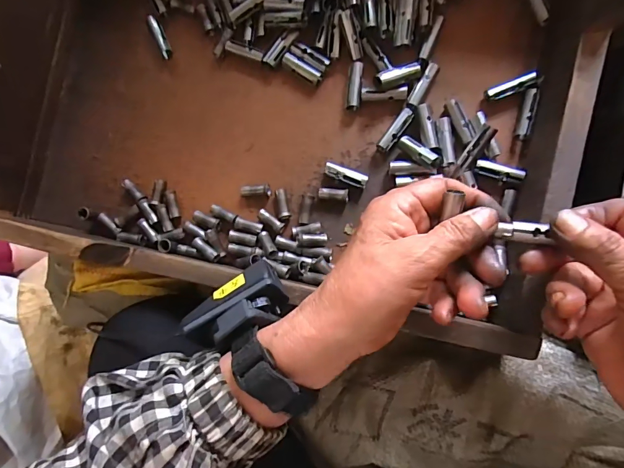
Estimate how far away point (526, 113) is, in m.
0.305
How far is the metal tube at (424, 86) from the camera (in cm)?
32.5
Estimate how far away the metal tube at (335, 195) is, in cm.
33.5
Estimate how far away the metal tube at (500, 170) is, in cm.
31.3
